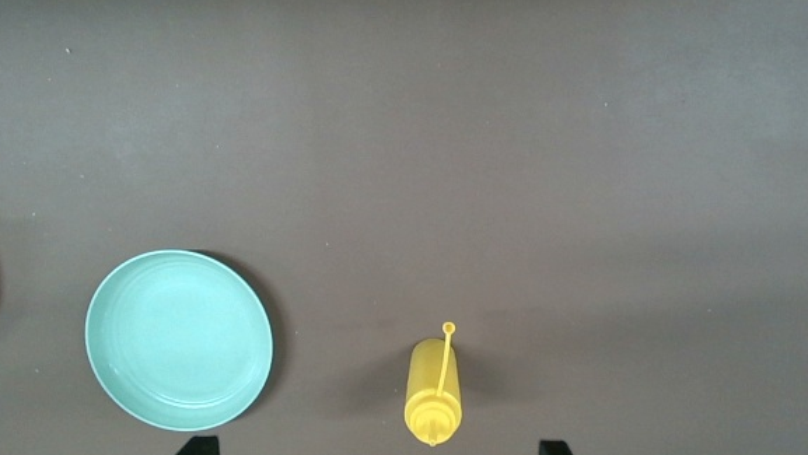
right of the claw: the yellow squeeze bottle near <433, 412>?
yes

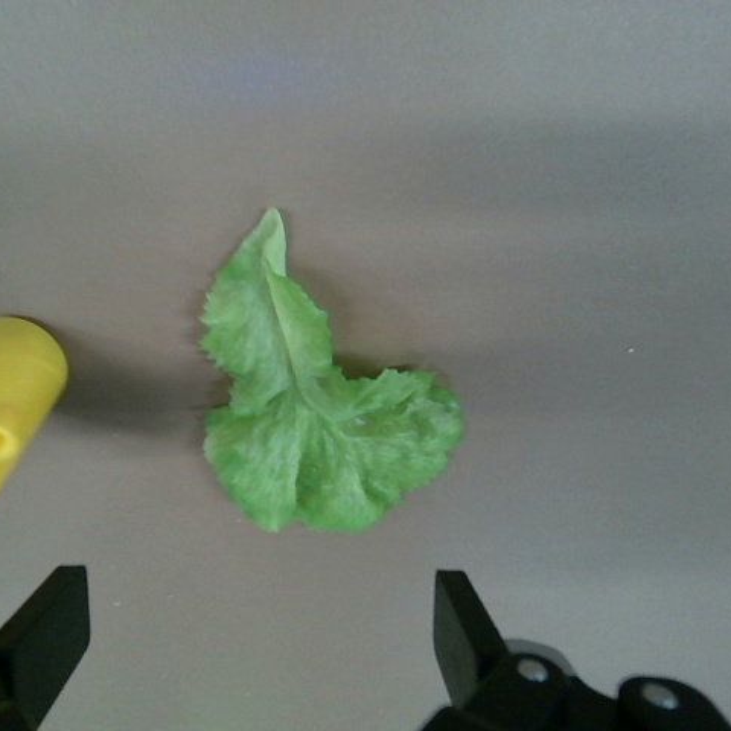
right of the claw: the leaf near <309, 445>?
yes

